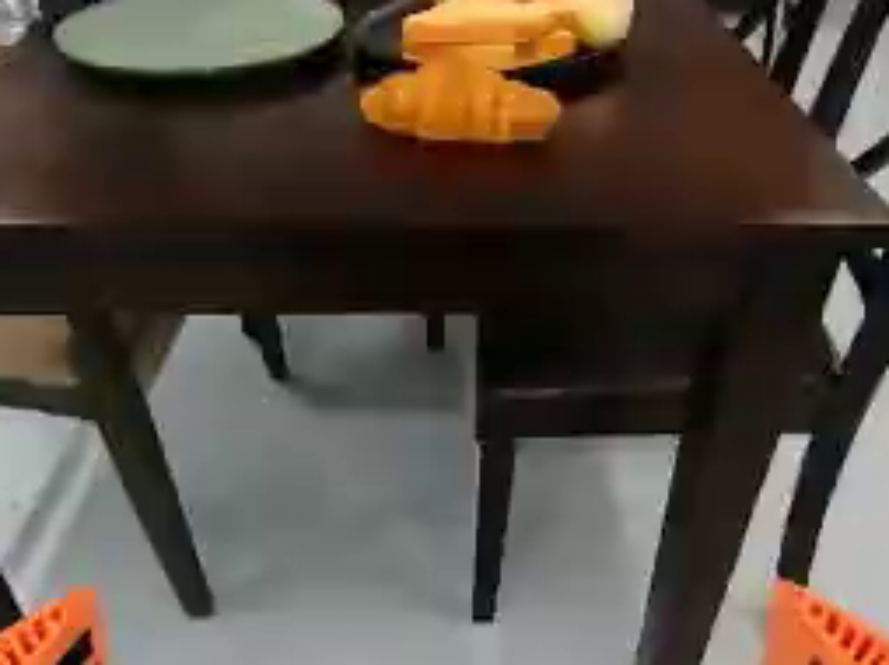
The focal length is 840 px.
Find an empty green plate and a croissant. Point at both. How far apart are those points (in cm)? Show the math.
Empty green plate: at (197, 33), depth ≈ 74.2 cm
Croissant: at (463, 106), depth ≈ 56.5 cm
Gap in the image plane ≈ 26.6 cm
Depth gap = 74.2 - 56.5 = 17.7 cm
Straight-line distance = √(gap in the image plane² + depth gap²) = √(26.6² + 17.7²) = 32.0 cm
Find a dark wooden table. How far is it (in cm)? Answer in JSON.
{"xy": [225, 183], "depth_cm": 53.2}
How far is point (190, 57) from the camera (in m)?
0.688
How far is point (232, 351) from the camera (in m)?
1.546
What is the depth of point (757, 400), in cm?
59.6
